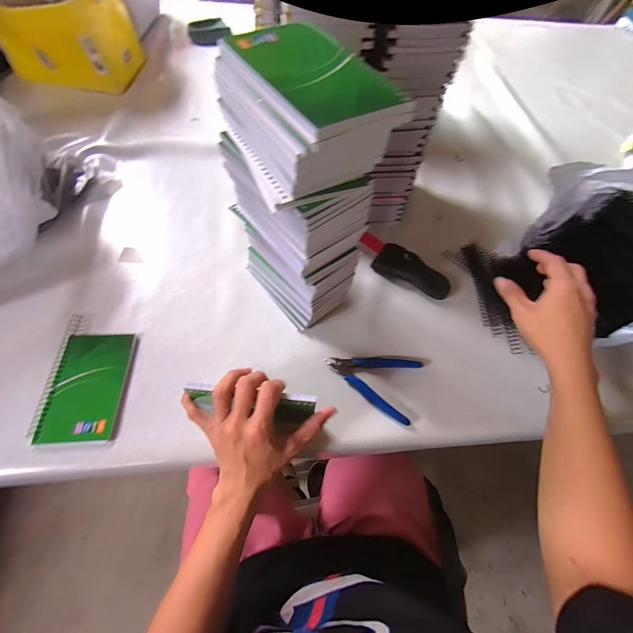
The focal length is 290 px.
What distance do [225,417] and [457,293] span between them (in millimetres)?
372

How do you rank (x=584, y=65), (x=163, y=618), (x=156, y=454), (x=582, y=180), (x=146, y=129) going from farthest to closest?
(x=584, y=65)
(x=146, y=129)
(x=582, y=180)
(x=156, y=454)
(x=163, y=618)

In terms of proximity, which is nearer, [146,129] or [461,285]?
[461,285]

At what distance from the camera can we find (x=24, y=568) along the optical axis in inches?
33.60

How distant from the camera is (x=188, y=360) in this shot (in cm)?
37.7

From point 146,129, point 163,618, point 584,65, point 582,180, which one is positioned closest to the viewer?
point 163,618

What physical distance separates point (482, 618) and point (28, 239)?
143.7cm

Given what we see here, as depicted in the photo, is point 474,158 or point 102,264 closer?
point 102,264

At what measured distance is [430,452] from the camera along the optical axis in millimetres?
1129

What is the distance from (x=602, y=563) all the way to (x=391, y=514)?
0.236m

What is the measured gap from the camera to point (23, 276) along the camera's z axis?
0.409 metres

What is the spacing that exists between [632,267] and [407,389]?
12.99 inches

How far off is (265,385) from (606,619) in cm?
30.6

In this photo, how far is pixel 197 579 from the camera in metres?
0.262

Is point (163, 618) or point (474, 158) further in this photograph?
point (474, 158)

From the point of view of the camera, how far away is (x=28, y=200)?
383 mm

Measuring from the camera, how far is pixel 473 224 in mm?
515

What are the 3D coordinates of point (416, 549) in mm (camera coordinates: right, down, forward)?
(132, 310, 389)

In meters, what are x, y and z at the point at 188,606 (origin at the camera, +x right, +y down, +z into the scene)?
(-0.112, 0.254, 0.254)

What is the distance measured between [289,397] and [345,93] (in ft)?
0.815

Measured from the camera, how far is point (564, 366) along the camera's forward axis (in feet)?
0.916

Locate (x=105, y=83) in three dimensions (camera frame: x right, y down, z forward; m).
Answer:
(-0.435, -0.479, 0.610)

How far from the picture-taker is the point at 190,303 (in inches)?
16.56
